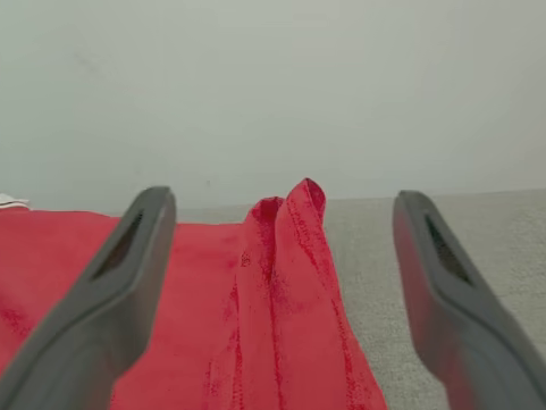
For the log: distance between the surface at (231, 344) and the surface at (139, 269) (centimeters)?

about 21.0 cm

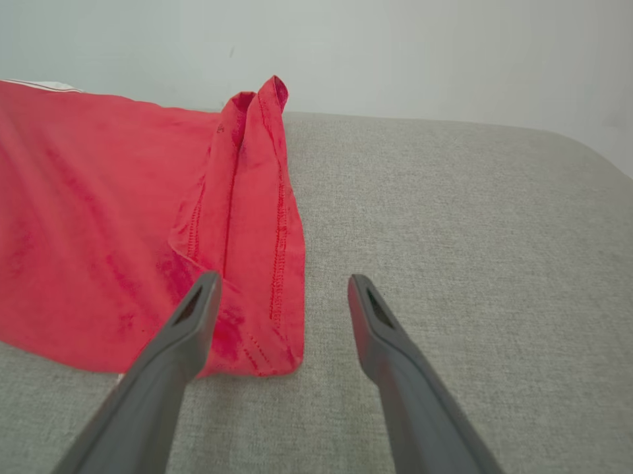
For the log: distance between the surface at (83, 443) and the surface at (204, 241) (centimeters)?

about 13.1 cm

